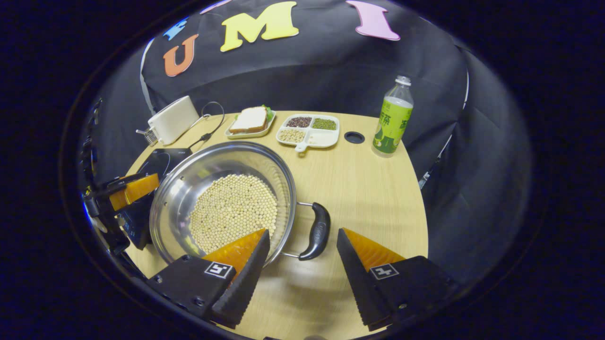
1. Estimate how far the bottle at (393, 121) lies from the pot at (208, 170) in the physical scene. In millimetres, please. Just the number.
386
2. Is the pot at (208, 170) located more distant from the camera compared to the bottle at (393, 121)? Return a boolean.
true
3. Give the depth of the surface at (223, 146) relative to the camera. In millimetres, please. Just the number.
264
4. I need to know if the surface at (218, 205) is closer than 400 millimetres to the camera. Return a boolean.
true
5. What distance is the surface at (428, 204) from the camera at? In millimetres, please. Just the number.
630
